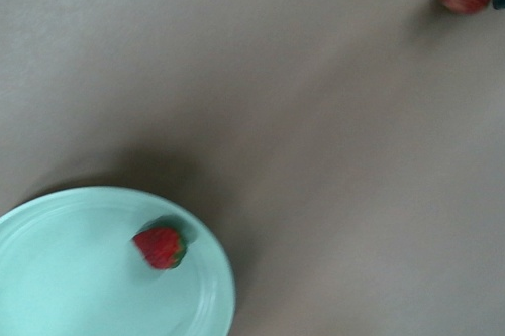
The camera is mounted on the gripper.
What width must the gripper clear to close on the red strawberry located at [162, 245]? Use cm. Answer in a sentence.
The physical width of the red strawberry located at [162, 245] comes out to 2.9cm.
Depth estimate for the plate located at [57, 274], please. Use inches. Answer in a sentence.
The plate located at [57, 274] lies at roughly 11.2in from the camera.
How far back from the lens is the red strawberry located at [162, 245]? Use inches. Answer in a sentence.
The red strawberry located at [162, 245] is at a depth of 10.7in.
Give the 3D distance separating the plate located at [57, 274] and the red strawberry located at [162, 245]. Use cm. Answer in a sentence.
The real-world distance between the plate located at [57, 274] and the red strawberry located at [162, 245] is approximately 8.3cm.
